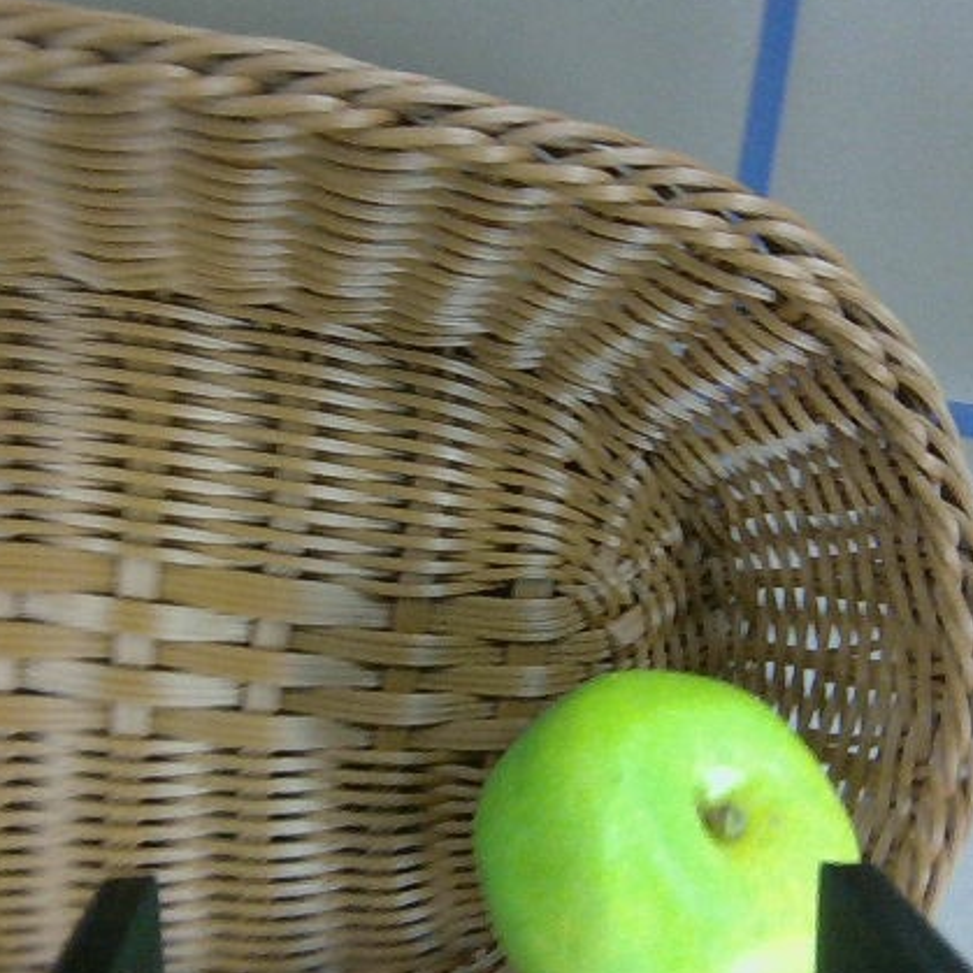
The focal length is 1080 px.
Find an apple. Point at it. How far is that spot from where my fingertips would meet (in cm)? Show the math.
Where the fingertips would meet: at (481, 892), depth ~ 16.0 cm
Apple: at (683, 795), depth ~ 23.2 cm
Forward = object depth - fingertip depth = 23.2 - 16.0 = 7.2 cm
Right of the fingertips ~ 4.9 cm
Down from the fingertips ~ 0.5 cm
Distance = sqrt(forward**2 + right**2 + down**2) = sqrt(7.2**2 + 4.9**2 + 0.5**2) = 8.7 cm
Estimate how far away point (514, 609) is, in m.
0.278
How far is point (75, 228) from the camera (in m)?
0.223
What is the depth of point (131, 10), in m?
0.243
